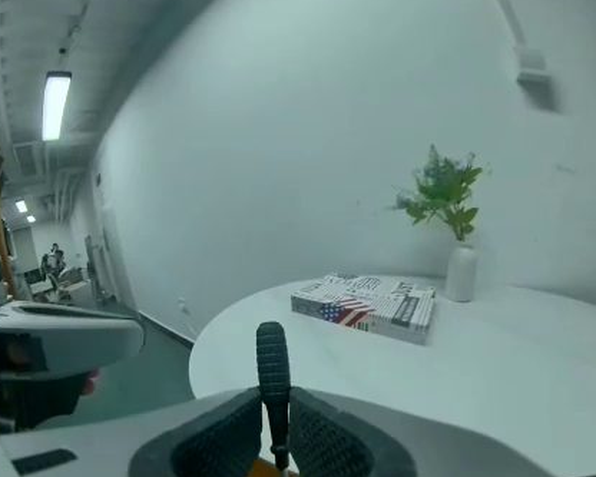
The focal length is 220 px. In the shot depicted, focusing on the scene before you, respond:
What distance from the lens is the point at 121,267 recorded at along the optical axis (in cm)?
214.9

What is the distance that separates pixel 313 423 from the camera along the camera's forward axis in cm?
6.9

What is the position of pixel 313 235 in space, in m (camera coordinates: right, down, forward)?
(0.053, -0.011, 0.766)

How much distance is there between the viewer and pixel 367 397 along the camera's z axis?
0.195 m

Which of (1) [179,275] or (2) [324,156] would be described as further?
(1) [179,275]

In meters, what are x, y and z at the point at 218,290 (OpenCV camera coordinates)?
(-0.435, 0.274, 1.106)

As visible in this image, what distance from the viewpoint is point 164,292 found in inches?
59.99

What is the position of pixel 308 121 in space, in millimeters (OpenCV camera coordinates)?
(41, -400, 721)

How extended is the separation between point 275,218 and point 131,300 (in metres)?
2.495

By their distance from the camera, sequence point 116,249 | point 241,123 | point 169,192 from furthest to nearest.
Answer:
point 116,249 → point 169,192 → point 241,123

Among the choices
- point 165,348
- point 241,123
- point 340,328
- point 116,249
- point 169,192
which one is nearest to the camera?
point 340,328

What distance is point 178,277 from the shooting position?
1.336 m

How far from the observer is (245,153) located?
88.0cm

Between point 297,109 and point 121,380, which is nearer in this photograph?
point 297,109

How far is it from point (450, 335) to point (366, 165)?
0.512 m

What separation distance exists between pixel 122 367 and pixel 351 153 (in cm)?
202.3

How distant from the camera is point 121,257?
206.2cm

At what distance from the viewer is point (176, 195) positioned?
120.1 centimetres

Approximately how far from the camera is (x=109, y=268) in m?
2.485

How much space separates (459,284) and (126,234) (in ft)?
8.221

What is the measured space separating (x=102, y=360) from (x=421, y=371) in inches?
12.91

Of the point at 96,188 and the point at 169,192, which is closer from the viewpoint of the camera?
the point at 169,192

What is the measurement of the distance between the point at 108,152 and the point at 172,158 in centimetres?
158.4
